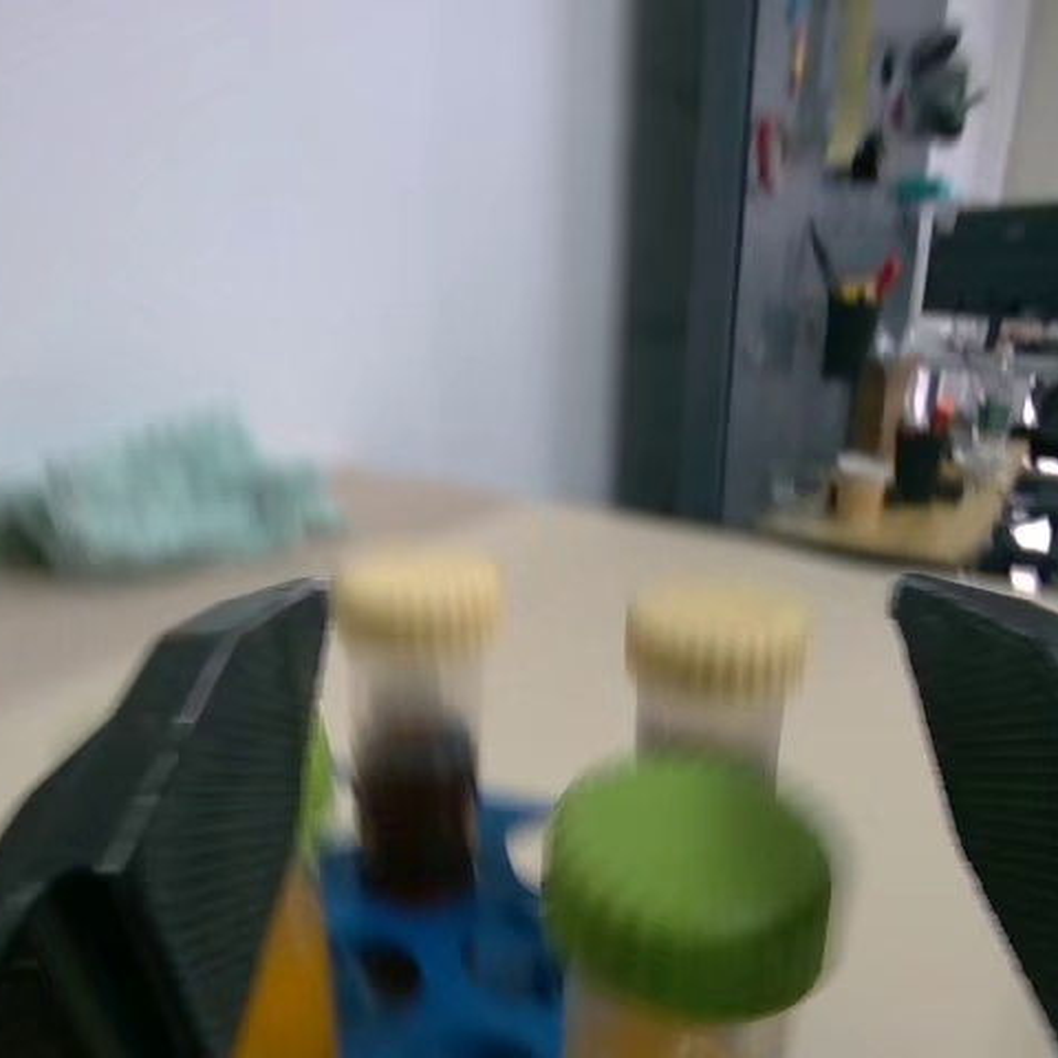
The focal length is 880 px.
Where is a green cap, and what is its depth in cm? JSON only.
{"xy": [686, 891], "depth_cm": 8.2}
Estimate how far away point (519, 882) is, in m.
0.197
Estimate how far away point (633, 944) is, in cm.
8.1
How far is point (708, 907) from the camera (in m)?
0.080
